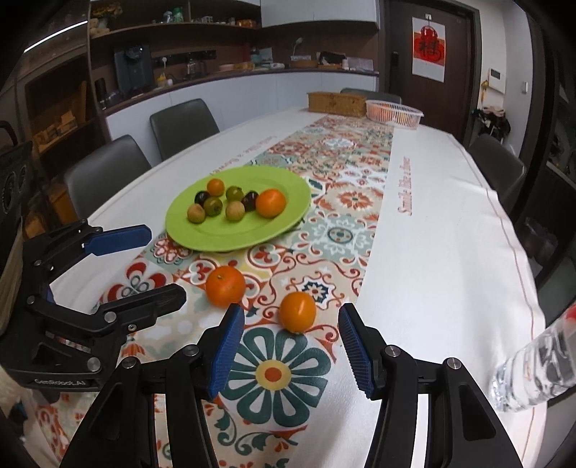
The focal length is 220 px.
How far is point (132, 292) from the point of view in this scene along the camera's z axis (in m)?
0.221

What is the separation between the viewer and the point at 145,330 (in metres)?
0.185

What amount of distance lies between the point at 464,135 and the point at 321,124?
183.4 cm

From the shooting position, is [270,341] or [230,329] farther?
[270,341]

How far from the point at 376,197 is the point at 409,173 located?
0.507 feet

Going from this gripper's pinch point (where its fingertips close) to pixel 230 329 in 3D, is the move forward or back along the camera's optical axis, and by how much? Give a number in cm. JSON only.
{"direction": "back", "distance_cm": 3.2}

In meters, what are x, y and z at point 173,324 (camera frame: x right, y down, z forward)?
(-0.119, 0.077, 0.193)

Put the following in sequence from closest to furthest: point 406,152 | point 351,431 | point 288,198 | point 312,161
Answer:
point 351,431
point 288,198
point 312,161
point 406,152

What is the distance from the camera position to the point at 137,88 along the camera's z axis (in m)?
0.851

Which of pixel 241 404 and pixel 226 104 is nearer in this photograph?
pixel 241 404

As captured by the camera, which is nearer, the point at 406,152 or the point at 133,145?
the point at 406,152

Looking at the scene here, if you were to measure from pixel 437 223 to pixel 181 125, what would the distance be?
1.169 meters

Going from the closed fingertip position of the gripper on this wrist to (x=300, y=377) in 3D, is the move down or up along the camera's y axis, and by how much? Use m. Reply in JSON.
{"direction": "down", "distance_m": 0.067}

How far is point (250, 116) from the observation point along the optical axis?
146.3 centimetres

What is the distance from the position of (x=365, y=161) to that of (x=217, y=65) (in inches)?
70.64

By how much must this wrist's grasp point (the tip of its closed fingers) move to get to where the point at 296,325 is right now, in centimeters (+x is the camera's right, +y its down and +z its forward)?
(0.3, 2.7, 4.5)

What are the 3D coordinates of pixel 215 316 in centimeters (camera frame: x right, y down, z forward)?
(-7.4, 6.7, 20.0)

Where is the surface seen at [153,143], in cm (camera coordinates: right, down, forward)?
(-69.3, -52.5, 87.2)

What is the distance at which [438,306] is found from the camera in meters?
0.192

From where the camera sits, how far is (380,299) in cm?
20.5

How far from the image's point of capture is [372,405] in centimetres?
13.5

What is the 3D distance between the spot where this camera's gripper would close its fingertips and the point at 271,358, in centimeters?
7.2

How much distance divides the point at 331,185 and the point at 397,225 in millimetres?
136

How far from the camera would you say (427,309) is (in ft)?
0.630

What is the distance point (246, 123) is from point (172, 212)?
647 millimetres

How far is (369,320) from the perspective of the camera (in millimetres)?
191

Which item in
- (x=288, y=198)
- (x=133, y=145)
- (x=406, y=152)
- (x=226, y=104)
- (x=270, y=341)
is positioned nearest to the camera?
(x=270, y=341)
